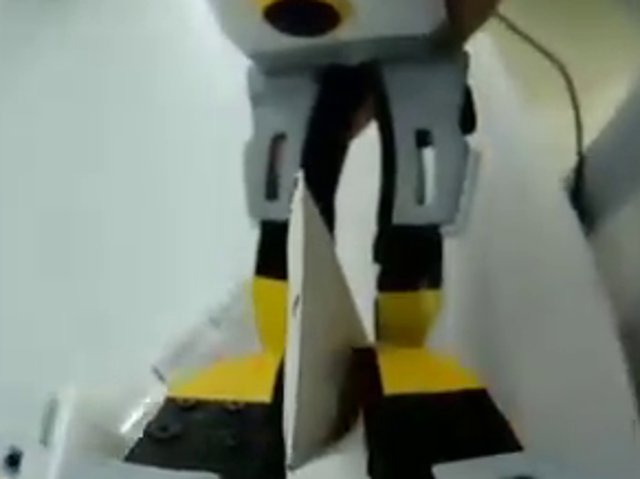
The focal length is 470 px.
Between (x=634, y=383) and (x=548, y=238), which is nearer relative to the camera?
(x=634, y=383)

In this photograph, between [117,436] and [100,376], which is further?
[100,376]

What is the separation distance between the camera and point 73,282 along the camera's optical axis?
314mm

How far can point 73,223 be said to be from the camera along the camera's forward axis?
34.3 cm

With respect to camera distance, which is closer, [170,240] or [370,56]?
[370,56]

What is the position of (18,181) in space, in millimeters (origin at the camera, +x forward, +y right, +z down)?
(376, -284, -42)

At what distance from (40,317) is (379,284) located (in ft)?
0.877

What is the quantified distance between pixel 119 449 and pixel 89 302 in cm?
11.2

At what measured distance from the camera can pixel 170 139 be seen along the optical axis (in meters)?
0.381

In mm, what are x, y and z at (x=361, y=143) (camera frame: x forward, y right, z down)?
(353, 32, -73)

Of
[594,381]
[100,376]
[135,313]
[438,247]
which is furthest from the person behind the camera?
[135,313]

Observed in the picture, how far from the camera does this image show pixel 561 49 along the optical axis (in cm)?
152.8

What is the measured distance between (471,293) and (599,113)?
4.686 feet

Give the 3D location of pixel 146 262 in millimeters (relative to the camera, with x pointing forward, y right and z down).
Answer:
(319, -122, 20)

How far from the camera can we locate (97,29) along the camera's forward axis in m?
0.509

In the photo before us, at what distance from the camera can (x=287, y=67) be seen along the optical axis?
0.552 ft

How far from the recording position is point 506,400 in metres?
0.243

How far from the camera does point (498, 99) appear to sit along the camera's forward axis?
0.362 m

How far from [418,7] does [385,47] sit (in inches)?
1.08

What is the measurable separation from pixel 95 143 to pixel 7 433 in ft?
0.881

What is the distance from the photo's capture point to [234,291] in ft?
0.882

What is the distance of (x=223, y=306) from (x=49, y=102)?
34.8 centimetres

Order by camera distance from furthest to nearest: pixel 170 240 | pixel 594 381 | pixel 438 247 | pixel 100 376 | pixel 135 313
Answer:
pixel 170 240 → pixel 135 313 → pixel 100 376 → pixel 594 381 → pixel 438 247
